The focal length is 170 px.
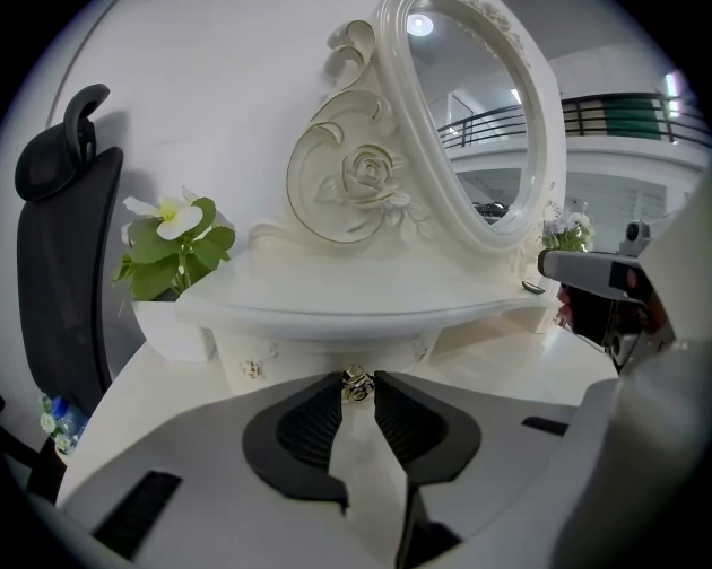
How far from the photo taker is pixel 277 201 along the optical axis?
0.16m

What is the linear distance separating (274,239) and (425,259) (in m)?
0.20

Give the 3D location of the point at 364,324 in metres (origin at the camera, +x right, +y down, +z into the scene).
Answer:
(0.004, 0.018, 0.075)

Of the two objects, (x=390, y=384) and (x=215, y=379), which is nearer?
(x=390, y=384)

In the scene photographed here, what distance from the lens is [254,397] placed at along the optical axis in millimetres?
62

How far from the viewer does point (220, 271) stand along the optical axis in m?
0.10

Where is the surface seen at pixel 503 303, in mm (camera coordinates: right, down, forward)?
(158, 20, 149)

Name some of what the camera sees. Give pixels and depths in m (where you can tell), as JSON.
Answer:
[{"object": "black chair", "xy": [62, 267]}, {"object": "oval mirror", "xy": [470, 121]}, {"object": "raised shelf", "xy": [333, 299], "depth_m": 0.087}, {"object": "gold knob", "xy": [357, 385], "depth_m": 0.102}]

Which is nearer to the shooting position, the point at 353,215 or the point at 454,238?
the point at 353,215

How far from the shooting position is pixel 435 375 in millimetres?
164

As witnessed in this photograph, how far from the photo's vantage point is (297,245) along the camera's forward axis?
0.18 m

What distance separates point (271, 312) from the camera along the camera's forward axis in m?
0.07

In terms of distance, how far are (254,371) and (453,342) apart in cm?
24.9

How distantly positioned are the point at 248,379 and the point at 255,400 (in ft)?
0.17

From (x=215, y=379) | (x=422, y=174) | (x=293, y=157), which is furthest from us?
(x=422, y=174)

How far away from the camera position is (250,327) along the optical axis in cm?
6.5

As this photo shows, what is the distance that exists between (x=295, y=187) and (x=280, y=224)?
40 millimetres

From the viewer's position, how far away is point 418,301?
104mm
